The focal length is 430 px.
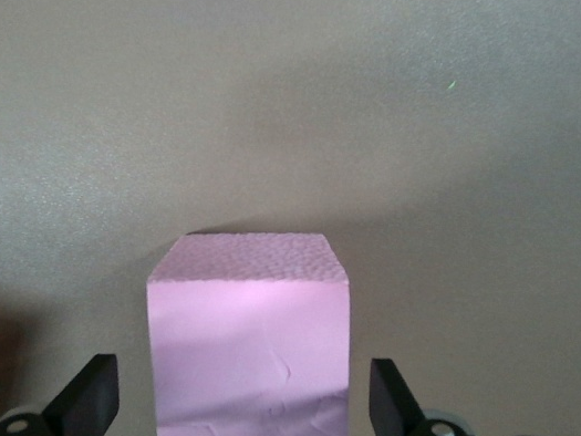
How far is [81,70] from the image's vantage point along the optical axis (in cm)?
16.7

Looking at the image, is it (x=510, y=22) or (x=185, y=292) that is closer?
(x=185, y=292)

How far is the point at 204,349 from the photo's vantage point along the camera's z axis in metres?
0.13

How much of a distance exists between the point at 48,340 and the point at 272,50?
15.9 cm

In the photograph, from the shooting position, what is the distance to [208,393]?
0.13 meters

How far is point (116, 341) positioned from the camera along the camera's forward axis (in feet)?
0.61

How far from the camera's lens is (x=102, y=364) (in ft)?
0.45

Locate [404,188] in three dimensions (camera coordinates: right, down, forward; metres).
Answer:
(0.048, -0.012, 0.182)

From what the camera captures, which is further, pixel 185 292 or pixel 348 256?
pixel 348 256

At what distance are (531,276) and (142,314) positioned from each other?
172mm

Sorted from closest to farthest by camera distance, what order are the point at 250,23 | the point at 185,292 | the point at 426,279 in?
the point at 185,292, the point at 250,23, the point at 426,279

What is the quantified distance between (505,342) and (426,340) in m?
0.04

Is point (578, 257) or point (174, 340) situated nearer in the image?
point (174, 340)

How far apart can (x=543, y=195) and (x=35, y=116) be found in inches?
8.44

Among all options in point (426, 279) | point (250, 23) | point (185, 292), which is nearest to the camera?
point (185, 292)

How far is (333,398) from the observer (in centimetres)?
13.2

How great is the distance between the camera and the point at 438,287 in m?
0.19

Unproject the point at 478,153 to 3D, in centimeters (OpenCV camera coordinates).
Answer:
(7.8, -2.7, 18.2)

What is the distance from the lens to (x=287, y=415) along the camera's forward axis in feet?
0.43

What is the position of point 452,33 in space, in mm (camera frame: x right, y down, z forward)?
(64, -73, 173)

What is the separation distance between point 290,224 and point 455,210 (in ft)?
0.23

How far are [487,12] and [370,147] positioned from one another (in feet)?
0.23

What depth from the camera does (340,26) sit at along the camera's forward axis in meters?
0.17
